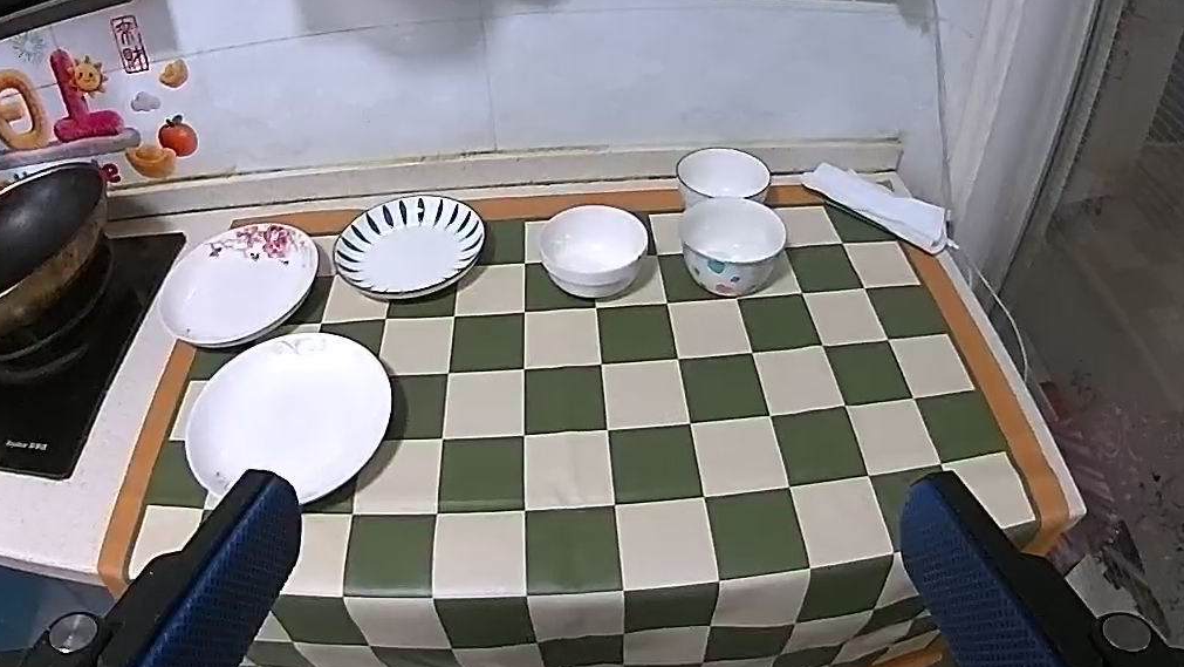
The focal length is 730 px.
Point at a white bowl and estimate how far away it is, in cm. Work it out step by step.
Position in the image: (594, 247)
Edges: (539, 252), (644, 252)
Span in the image = 644 − 539 = 105 px
Real span ≈ 11.4 cm
Depth = focal length × real span ÷ span in the image = 730 × 11.4 ÷ 105 = 79.3 cm
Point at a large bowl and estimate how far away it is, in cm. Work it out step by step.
Position in the image: (711, 174)
Edges: (678, 180), (769, 170)
Span in the image = √((769 − 678)² + (180 − 170)²) = 92 px
Real span ≈ 11.3 cm
Depth = focal length × real span ÷ span in the image = 730 × 11.3 ÷ 92 = 89.7 cm
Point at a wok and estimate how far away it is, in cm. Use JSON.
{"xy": [21, 247], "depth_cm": 74.2}
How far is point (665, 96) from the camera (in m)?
0.896
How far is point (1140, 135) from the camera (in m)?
0.629
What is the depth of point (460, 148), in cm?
92.6
